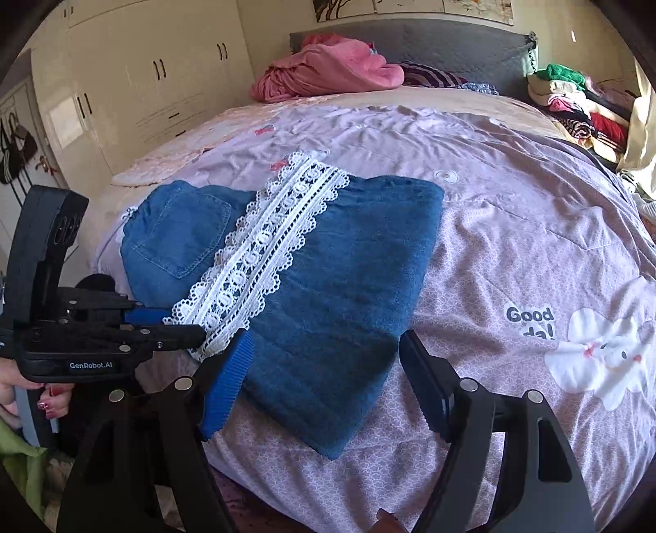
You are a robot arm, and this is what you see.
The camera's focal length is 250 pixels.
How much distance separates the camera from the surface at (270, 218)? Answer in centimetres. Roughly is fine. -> 21
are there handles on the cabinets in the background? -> yes, dark ones
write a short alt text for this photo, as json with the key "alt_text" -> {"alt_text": "a folded blue denim garment with white lace trim on a bed, seen between black gripper arms"}
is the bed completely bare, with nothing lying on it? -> no, there are clothes and other fabrics on it.
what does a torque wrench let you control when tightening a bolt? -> how much torque is applied
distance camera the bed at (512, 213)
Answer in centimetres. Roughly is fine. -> 21
